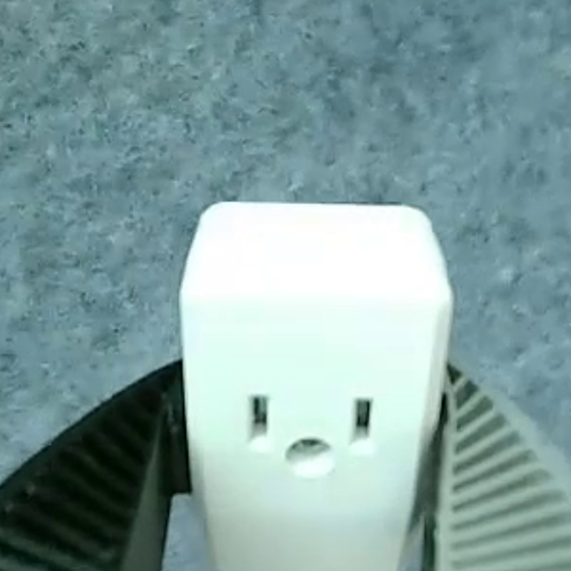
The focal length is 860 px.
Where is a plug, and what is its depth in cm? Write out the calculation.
Position in the image: (313, 305)
Edge pixels: (185, 406), (438, 406)
Size in the image = 438 - 185 = 253 px
Real size ≈ 3.1 cm
Depth = focal length · real size / size in the image = 860 · 3.1 / 253 = 10.5 cm
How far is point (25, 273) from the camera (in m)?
0.187
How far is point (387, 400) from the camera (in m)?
0.104
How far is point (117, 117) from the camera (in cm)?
17.8
